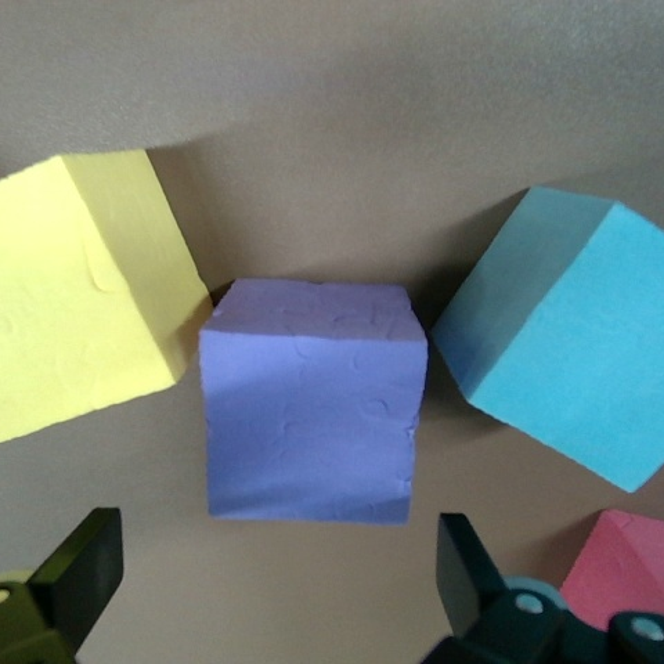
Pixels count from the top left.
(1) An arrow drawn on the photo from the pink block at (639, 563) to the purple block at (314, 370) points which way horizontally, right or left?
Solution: Left.
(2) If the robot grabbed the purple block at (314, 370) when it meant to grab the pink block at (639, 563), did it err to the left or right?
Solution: Left.
